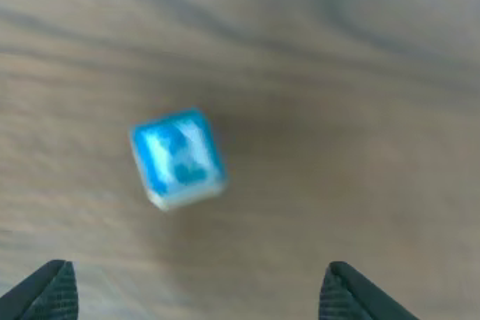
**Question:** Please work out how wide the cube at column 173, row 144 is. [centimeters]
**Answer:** 3.2 centimetres.

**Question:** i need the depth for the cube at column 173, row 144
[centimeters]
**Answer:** 18.4 centimetres.

